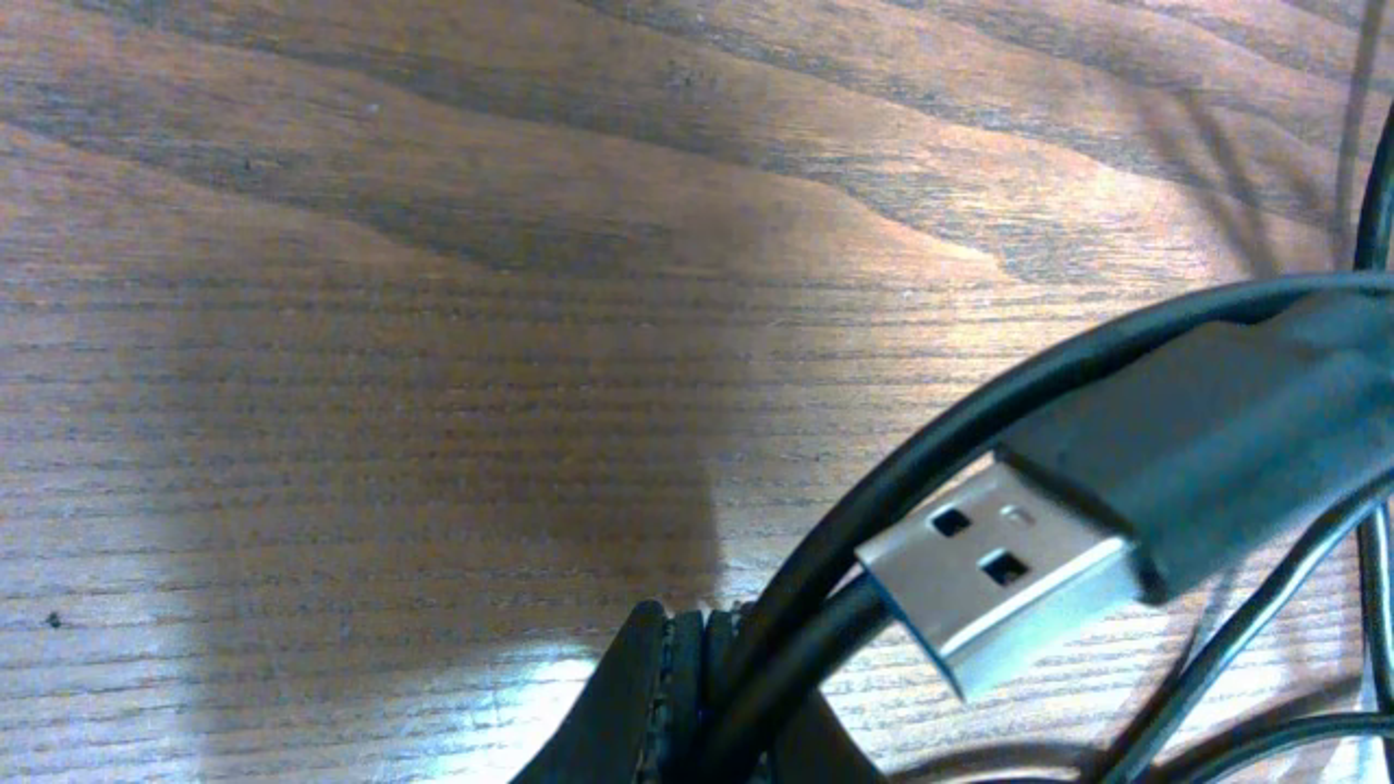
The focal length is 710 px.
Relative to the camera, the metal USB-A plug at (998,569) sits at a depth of 0.066 metres.
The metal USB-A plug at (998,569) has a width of 0.019 metres.
